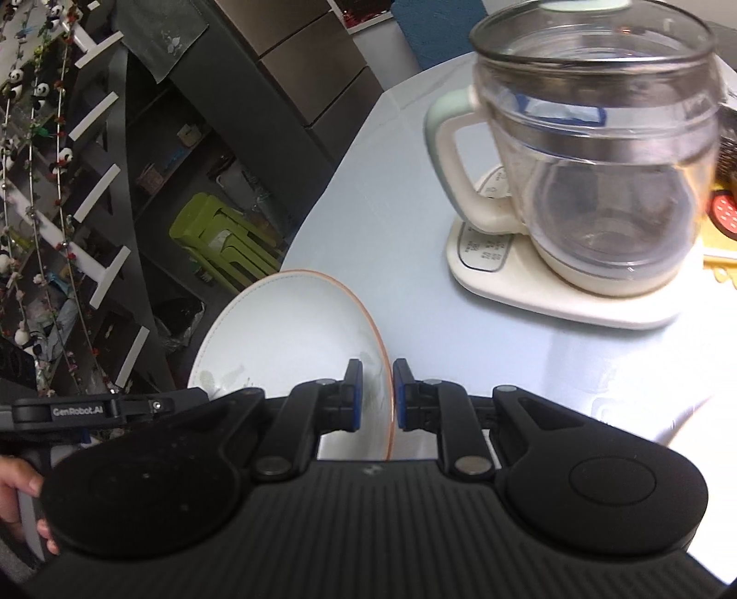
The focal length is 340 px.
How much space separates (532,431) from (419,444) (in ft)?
0.52

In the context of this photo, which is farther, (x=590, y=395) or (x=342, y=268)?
(x=342, y=268)

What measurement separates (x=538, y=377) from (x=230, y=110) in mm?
1509

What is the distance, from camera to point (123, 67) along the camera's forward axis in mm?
1058

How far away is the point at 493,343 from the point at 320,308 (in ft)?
0.52

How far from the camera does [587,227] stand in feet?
0.59

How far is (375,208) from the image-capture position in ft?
1.54

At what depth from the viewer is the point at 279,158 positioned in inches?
56.72

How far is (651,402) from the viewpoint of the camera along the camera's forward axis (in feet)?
0.57

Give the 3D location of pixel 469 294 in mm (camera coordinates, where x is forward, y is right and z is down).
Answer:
(312, 89, 12)

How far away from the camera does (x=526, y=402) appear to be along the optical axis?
3.25 inches

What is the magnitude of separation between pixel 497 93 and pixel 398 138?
1.494ft

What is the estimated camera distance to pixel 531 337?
256mm

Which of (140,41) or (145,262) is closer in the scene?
(140,41)

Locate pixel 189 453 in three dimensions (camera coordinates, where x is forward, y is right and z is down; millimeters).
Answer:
(53, -35, 33)

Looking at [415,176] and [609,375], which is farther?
[415,176]

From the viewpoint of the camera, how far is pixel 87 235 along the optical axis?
1.06 m

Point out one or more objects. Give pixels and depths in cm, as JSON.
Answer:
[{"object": "kettle", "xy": [594, 152], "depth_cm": 13.2}]
